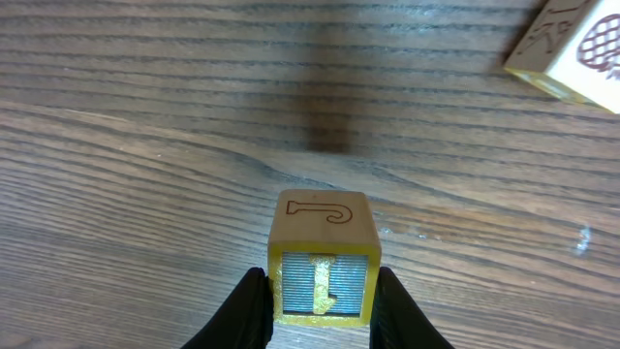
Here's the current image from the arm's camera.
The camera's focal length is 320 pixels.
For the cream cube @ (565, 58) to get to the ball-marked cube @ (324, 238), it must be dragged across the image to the left.
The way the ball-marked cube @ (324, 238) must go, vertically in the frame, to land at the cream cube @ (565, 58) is up.
